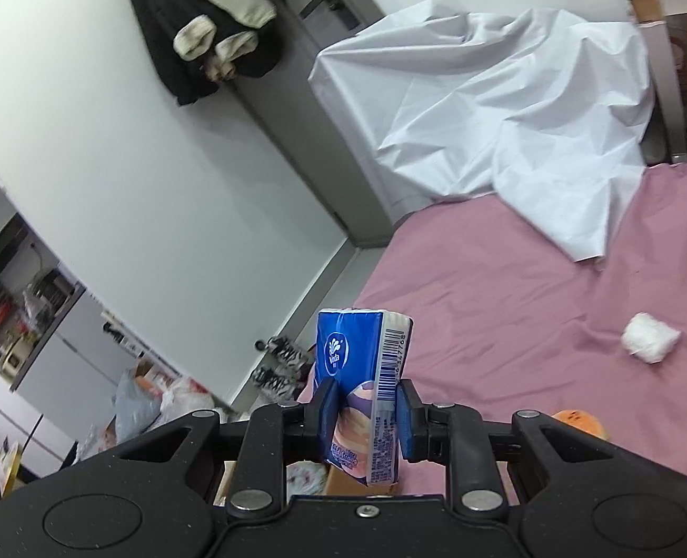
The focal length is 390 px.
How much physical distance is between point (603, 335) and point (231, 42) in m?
1.18

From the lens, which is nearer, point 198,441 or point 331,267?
point 198,441

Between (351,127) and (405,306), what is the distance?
1.401ft

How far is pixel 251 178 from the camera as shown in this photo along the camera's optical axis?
153.4 centimetres

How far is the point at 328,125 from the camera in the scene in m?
1.37

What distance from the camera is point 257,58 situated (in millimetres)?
1130

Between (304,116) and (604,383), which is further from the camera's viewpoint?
(304,116)

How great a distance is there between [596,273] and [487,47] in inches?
21.44

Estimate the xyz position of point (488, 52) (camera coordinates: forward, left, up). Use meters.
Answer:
(0.657, -0.284, 0.460)

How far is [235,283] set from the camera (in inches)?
58.47

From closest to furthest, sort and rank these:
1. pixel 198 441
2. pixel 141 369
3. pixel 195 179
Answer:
pixel 198 441
pixel 195 179
pixel 141 369

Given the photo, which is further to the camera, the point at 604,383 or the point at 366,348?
the point at 604,383

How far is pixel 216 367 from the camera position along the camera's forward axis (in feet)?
4.67

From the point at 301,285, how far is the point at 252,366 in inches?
15.87

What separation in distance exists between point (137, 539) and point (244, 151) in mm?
1617

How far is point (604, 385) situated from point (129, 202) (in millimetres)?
1423

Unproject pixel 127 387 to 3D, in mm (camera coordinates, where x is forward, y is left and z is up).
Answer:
(1920, 1226, -594)

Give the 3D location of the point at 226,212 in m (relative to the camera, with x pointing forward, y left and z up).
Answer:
(1.468, 0.457, 0.259)

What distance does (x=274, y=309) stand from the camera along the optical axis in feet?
5.22

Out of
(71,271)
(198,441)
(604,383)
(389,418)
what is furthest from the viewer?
(71,271)

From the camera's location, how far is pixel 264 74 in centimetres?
131.1

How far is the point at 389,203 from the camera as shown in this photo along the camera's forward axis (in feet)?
2.98

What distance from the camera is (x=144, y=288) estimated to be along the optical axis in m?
1.27
